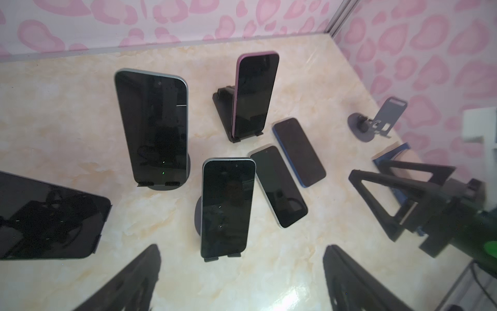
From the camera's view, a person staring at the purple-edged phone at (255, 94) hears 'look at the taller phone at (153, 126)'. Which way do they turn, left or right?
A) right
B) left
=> B
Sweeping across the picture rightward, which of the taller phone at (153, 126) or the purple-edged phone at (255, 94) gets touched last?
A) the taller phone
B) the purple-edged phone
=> B
